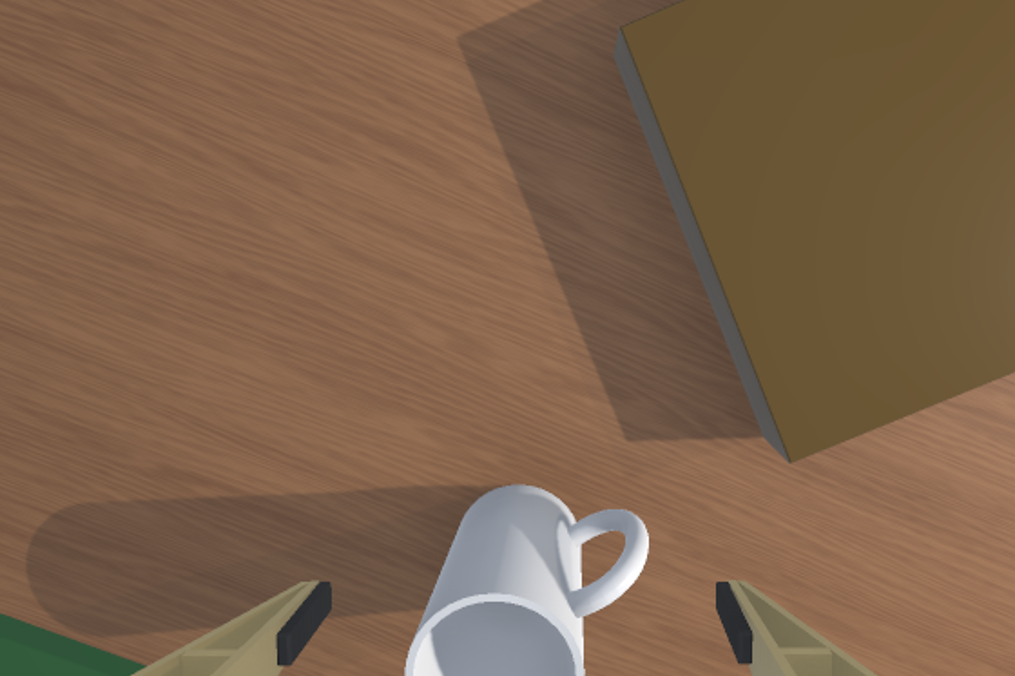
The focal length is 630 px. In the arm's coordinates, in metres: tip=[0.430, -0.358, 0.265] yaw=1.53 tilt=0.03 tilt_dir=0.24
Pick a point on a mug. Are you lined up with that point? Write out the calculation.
Mug: pixel (504, 649)
Going straight down, the gripper lands at: (554, 377)
Gap right in the image ≈ -0.021 m
Gap up in the image ≈ -0.119 m
Image right, in the arm's axes = (cos(yaw), sin(yaw)) = (cos(1.53), sin(1.53)) = (0.041, 0.999)
Image up, in the arm's axes = (-sin(yaw), cos(yaw)) = (-0.999, 0.041)
Move = gap right × image right + gap up × image up = -0.021 × (0.041, 0.999) + (-0.119) × (-0.999, 0.041) = (0.118, -0.026) m
New position = tip + move = (0.430, -0.358) + (0.118, -0.026) = (0.548, -0.384) m
Length of the move = √(0.118² + (-0.026)²) = 0.121 m
Lined up (within 0.02 m)? 0.121 ≥ 0.02, so no
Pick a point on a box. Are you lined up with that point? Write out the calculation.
Box: pixel (928, 153)
Going straight down, the gripper lands at: (554, 377)
Gap right in the image ≈ 0.164 m
Gap up in the image ≈ 0.108 m
Image right, in the arm's axes = (cos(yaw), sin(yaw)) = (cos(1.53), sin(1.53)) = (0.041, 0.999)
Image up, in the arm's axes = (-sin(yaw), cos(yaw)) = (-0.999, 0.041)
Move = gap right × image right + gap up × image up = 0.164 × (0.041, 0.999) + 0.108 × (-0.999, 0.041) = (-0.101, 0.168) m
New position = tip + move = (0.430, -0.358) + (-0.101, 0.168) = (0.329, -0.190) m
Length of the move = √((-0.101)² + 0.168²) = 0.196 m
Lined up (within 0.02 m)? 0.196 ≥ 0.02, so no
